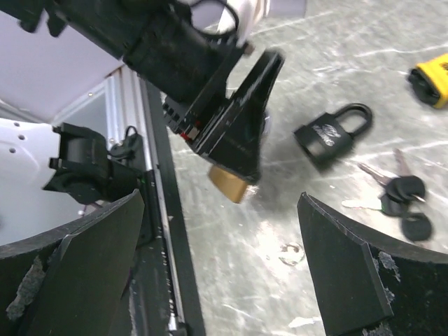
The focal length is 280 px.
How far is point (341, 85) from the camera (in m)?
0.360
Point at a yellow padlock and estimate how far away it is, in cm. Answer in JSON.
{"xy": [428, 78], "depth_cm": 28.7}
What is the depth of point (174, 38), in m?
0.200
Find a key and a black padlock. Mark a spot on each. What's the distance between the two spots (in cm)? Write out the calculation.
Key: pixel (416, 224), depth ≈ 27.0 cm
Black padlock: pixel (324, 140), depth ≈ 31.8 cm
Gap across the image ≈ 11.5 cm
Depth gap = 31.8 − 27.0 = 4.8 cm
Distance = √(gap across the image² + depth gap²) = √(11.5² + 4.8²) = 12.5 cm
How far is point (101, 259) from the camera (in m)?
0.102
